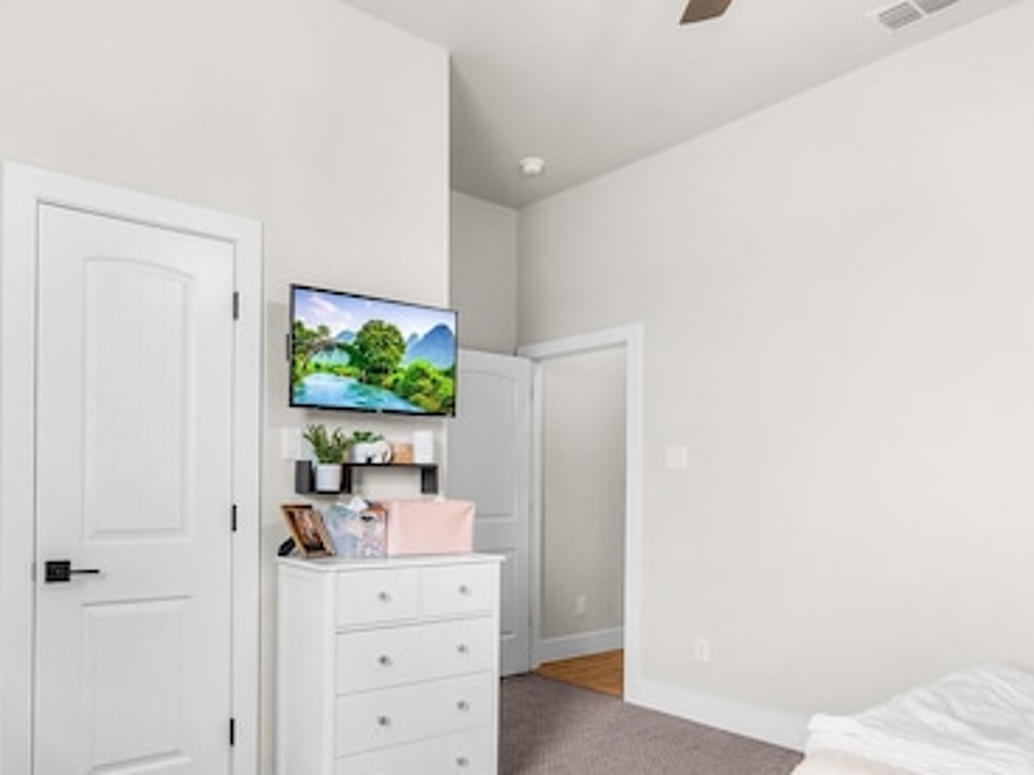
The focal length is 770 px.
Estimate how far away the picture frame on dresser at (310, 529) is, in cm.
274.4
